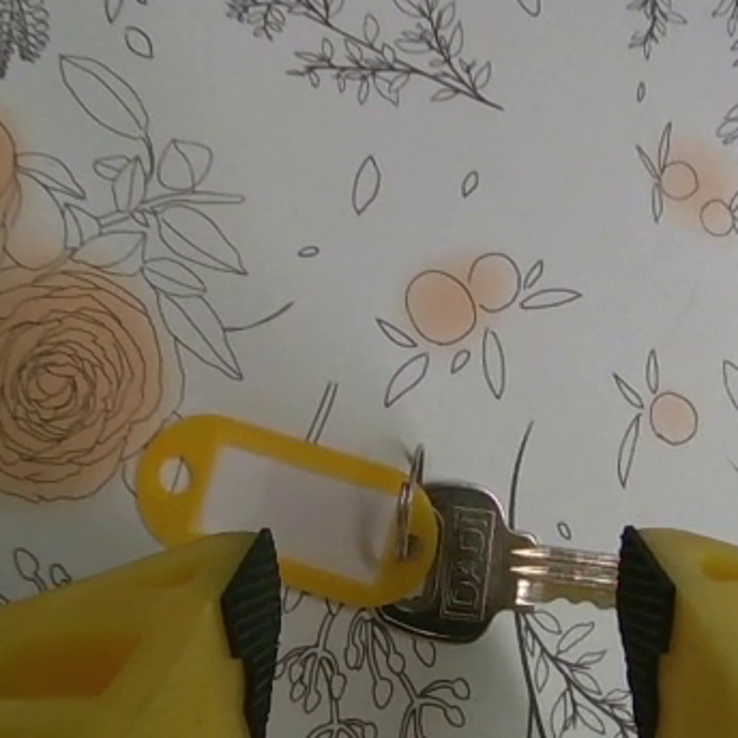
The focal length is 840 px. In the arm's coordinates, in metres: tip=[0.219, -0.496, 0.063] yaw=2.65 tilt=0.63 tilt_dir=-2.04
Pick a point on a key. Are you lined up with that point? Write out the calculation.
Key: pixel (492, 567)
Spot straight below the gripper: (452, 523)
Offset right in the image: about 0.007 m
Offset up in the image: about -0.007 m
Image right, in the arm's axes = (cos(yaw), sin(yaw)) = (cos(2.65), sin(2.65)) = (-0.882, 0.472)
Image up, in the arm's axes = (-sin(yaw), cos(yaw)) = (-0.472, -0.882)
Move = offset right * image right + offset up * image up = 0.007 * (-0.882, 0.472) + (-0.007) * (-0.472, -0.882) = (-0.003, 0.009) m
New position = tip + move = (0.219, -0.496) + (-0.003, 0.009) = (0.216, -0.487) m
Distance to move = sqrt((-0.003)^2 + 0.009^2) = 0.009 m
Lined up (within 0.02 m)? 0.009 < 0.02, so yes
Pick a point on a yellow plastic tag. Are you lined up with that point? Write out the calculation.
Yellow plastic tag: pixel (215, 475)
Spot straight below the gripper: (452, 523)
Offset right in the image: about -0.038 m
Offset up in the image: about 0.008 m
Image right, in the arm's axes = (cos(yaw), sin(yaw)) = (cos(2.65), sin(2.65)) = (-0.882, 0.472)
Image up, in the arm's axes = (-sin(yaw), cos(yaw)) = (-0.472, -0.882)
Move = offset right * image right + offset up * image up = -0.038 * (-0.882, 0.472) + 0.008 * (-0.472, -0.882) = (0.030, -0.025) m
New position = tip + move = (0.219, -0.496) + (0.030, -0.025) = (0.249, -0.521) m
Distance to move = sqrt(0.030^2 + (-0.025)^2) = 0.039 m
Lined up (within 0.02 m)? 0.039 >= 0.02, so no
